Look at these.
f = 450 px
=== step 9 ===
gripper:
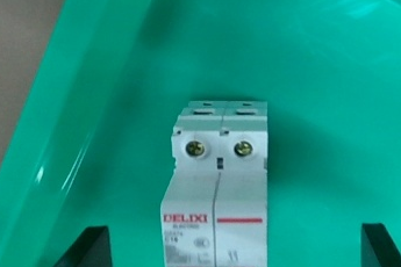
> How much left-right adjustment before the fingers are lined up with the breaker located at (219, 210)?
Left by 0.4 centimeters.
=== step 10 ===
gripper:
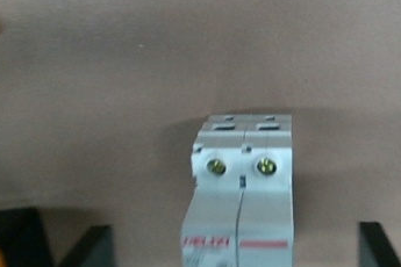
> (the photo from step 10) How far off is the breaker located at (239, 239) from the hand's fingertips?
2.4 centimeters.
